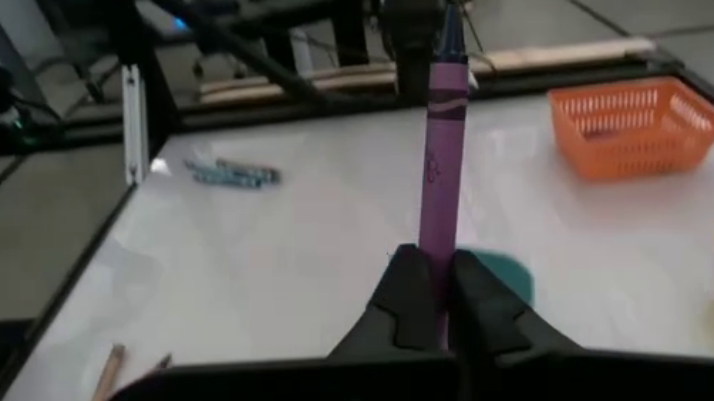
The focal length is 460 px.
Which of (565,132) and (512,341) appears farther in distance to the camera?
(565,132)

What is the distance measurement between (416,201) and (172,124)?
0.384m

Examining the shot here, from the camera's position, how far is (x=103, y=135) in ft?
2.226

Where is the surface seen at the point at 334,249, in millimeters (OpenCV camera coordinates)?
(-20, 47, 445)

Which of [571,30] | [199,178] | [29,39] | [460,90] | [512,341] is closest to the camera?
[512,341]

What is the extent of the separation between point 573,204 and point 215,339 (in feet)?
1.175

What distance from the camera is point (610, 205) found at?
43.6 cm

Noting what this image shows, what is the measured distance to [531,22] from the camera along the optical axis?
11.370 feet

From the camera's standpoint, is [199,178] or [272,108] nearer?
[199,178]

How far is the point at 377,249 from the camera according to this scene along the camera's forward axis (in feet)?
1.433

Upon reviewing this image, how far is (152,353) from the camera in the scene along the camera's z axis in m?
0.381

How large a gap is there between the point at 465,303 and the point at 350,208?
0.417 m

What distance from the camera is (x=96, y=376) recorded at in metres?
0.373

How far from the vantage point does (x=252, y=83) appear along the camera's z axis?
0.752 metres

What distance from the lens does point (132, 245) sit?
1.620ft

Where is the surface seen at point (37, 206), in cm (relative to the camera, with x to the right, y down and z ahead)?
(-141.7, 2.8, 213.3)

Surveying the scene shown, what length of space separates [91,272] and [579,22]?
12.359 ft
